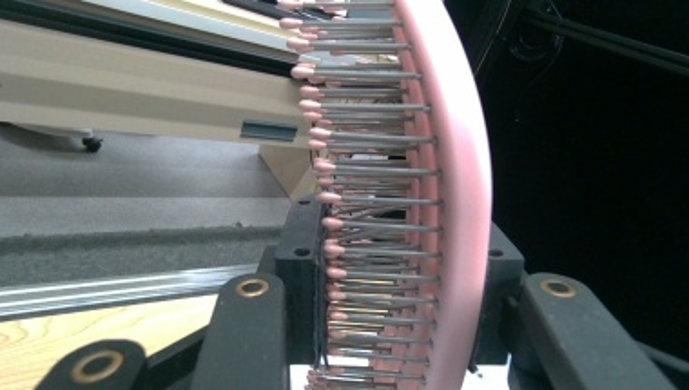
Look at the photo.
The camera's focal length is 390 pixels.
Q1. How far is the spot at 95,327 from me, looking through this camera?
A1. approx. 13.2 in

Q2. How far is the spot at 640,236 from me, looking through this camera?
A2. approx. 39.2 in

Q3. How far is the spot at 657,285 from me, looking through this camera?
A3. approx. 37.8 in

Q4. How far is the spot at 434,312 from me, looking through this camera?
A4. approx. 3.1 in

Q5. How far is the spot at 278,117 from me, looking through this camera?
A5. approx. 56.5 in

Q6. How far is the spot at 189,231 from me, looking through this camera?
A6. approx. 55.9 in

